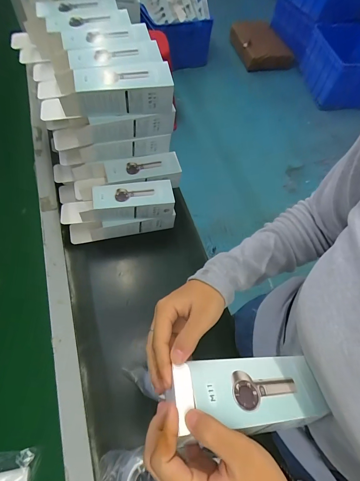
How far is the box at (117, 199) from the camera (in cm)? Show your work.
Edges: (61, 208), (174, 198)
Physical size ≈ 23.7 cm
Size in pixels = √((174 - 61)² + (208 - 198)²) = 113 px
Focal length ≈ 280 px
Depth = focal length · physical size / size in pixels = 280 · 23.7 / 113 = 58.7 cm
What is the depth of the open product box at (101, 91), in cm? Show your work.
Edges: (47, 106), (173, 97)
Physical size ≈ 21.9 cm
Size in pixels = √((173 - 47)² + (106 - 97)²) = 126 px
Depth = focal length · physical size / size in pixels = 280 · 21.9 / 126 = 48.7 cm
